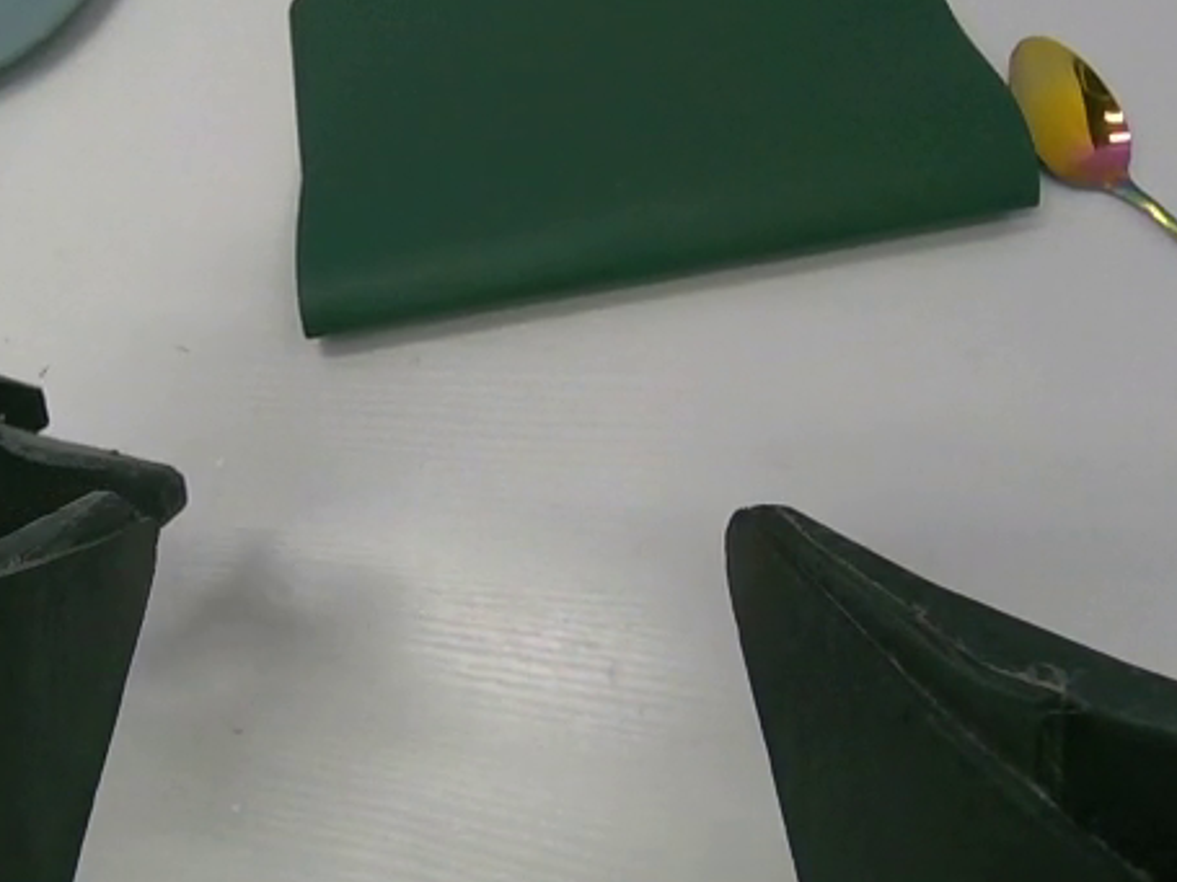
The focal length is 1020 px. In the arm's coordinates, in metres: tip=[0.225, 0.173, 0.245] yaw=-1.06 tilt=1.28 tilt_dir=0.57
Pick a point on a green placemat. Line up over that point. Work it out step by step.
Green placemat: pixel (728, 73)
Where the gripper would land: (568, 707)
Gap right in the image ~ 0.083 m
Gap up in the image ~ 0.273 m
Image right, in the arm's axes = (cos(yaw), sin(yaw)) = (cos(-1.06), sin(-1.06)) = (0.489, -0.872)
Image up, in the arm's axes = (-sin(yaw), cos(yaw)) = (0.872, 0.489)
Move = gap right * image right + gap up * image up = 0.083 * (0.489, -0.872) + 0.273 * (0.872, 0.489) = (0.279, 0.061) m
Goal = tip + move = (0.225, 0.173) + (0.279, 0.061) = (0.504, 0.234) m
Distance to move = sqrt(0.279**2 + 0.061**2) = 0.286 m
Lined up already (within 0.02 m)? 0.286 >= 0.02, so no
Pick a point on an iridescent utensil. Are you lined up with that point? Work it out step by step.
Iridescent utensil: pixel (1072, 112)
Where the gripper would land: (568, 707)
Gap right in the image ~ 0.211 m
Gap up in the image ~ 0.221 m
Image right, in the arm's axes = (cos(yaw), sin(yaw)) = (cos(-1.06), sin(-1.06)) = (0.489, -0.872)
Image up, in the arm's axes = (-sin(yaw), cos(yaw)) = (0.872, 0.489)
Move = gap right * image right + gap up * image up = 0.211 * (0.489, -0.872) + 0.221 * (0.872, 0.489) = (0.296, -0.076) m
Goal = tip + move = (0.225, 0.173) + (0.296, -0.076) = (0.521, 0.097) m
Distance to move = sqrt(0.296**2 + (-0.076)**2) = 0.306 m
Lined up (within 0.02 m)? 0.306 >= 0.02, so no
